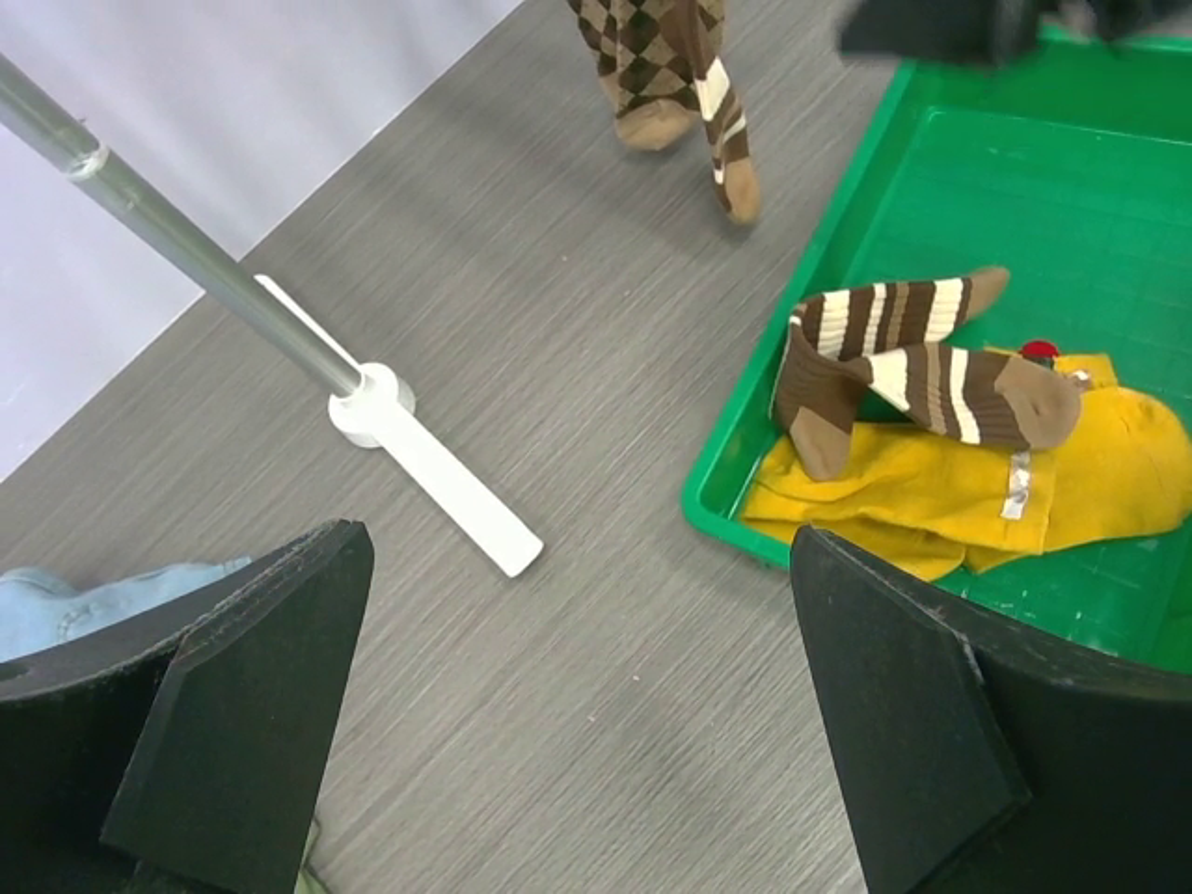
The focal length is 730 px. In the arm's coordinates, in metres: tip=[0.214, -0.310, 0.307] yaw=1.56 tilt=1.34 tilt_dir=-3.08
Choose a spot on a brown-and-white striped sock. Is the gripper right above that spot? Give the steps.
Brown-and-white striped sock: at (738, 190)
Going straight down, the gripper lands at: (741, 705)
Error right in the image ≈ 0.032 m
Error up in the image ≈ 0.313 m
Image right, in the arm's axes = (cos(yaw), sin(yaw)) = (cos(1.56), sin(1.56)) = (0.011, 1.000)
Image up, in the arm's axes = (-sin(yaw), cos(yaw)) = (-1.000, 0.011)
Move = error right × image right + error up × image up = 0.032 × (0.011, 1.000) + 0.313 × (-1.000, 0.011) = (-0.313, 0.035) m
Target = tip + move = (0.214, -0.310) + (-0.313, 0.035) = (-0.099, -0.275) m
Length of the move = √((-0.313)² + 0.035²) = 0.315 m
Lined up (within 0.02 m)? 0.315 ≥ 0.02, so no
